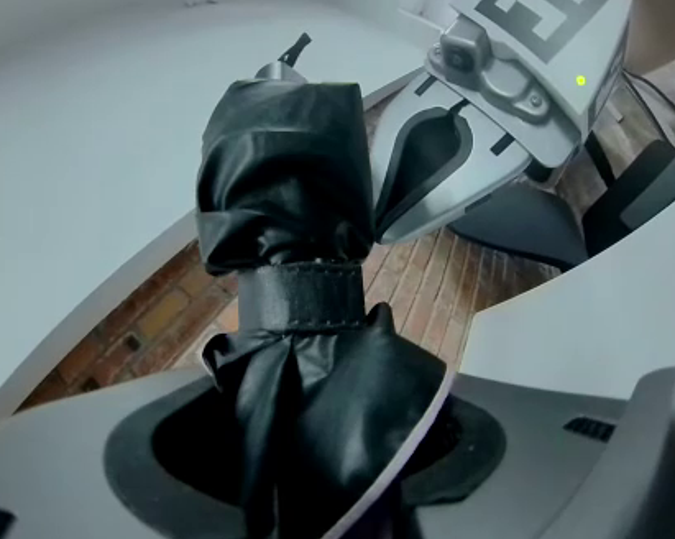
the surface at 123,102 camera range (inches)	15.8
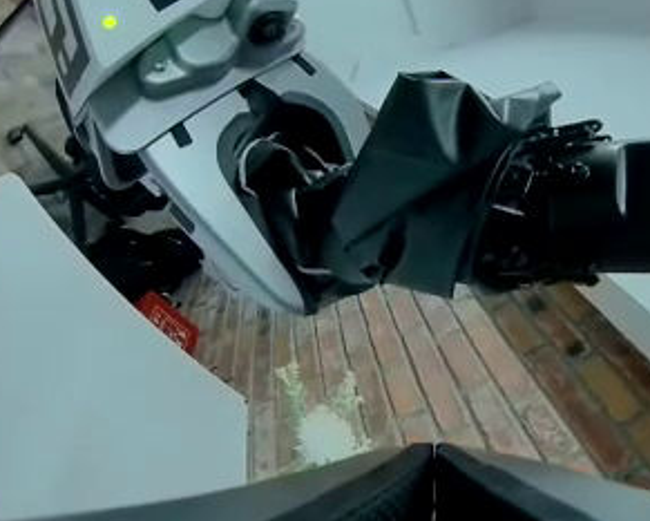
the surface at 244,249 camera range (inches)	6.0
